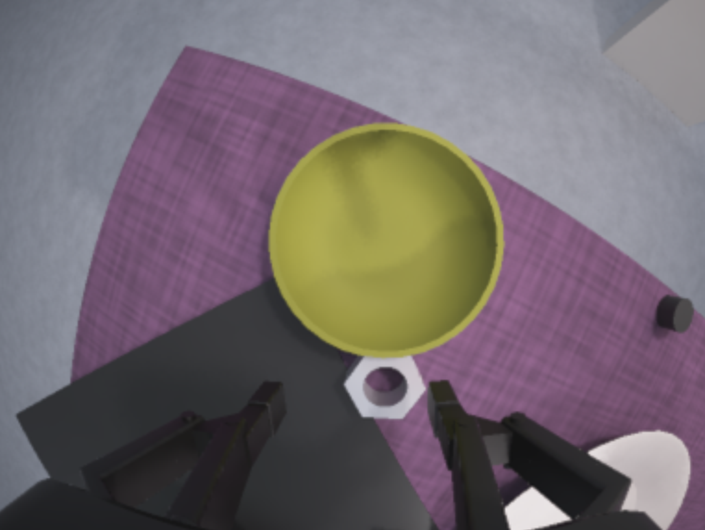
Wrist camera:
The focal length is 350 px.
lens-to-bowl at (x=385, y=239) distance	15.8cm
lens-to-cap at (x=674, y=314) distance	13.7cm
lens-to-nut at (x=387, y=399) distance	15.8cm
